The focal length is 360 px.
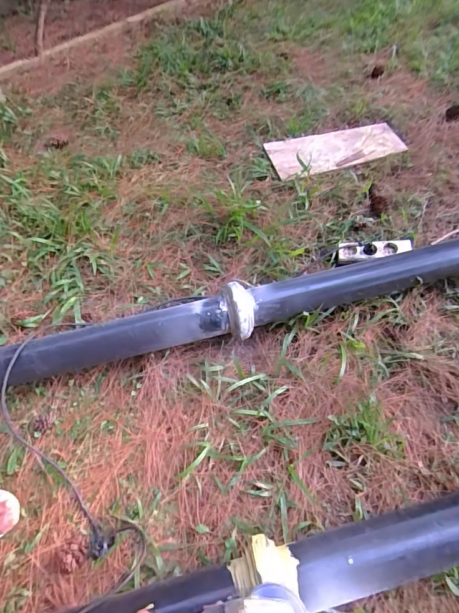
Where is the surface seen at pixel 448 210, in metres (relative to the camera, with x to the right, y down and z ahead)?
(0.676, -0.297, 1.108)

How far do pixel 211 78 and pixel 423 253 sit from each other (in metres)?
1.299

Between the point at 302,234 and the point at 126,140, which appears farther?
the point at 126,140

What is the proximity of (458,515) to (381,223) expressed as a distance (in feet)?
2.544

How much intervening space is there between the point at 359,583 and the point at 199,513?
0.966ft

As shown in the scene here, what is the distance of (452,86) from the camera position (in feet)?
4.962

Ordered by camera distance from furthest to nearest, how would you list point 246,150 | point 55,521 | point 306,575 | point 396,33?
1. point 396,33
2. point 246,150
3. point 55,521
4. point 306,575

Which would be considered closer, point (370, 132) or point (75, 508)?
point (75, 508)

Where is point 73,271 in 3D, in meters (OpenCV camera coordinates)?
(-0.431, -0.097, 0.991)

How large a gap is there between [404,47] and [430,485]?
195.5 cm

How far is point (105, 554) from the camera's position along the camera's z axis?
634 millimetres

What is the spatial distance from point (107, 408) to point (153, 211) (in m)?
0.606

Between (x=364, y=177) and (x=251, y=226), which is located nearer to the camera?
(x=251, y=226)

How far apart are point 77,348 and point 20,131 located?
1177 millimetres

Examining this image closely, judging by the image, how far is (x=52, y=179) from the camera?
1.242 metres

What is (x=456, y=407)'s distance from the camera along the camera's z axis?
2.570ft

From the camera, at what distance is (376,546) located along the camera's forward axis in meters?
0.535

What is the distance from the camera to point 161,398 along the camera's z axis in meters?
0.800

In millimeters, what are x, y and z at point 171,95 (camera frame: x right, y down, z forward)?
(-257, -932, 1587)

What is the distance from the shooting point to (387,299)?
884 millimetres

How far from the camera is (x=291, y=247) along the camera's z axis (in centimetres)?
103.5

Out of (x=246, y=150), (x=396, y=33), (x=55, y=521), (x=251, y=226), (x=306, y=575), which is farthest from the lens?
(x=396, y=33)

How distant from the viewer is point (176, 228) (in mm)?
1079
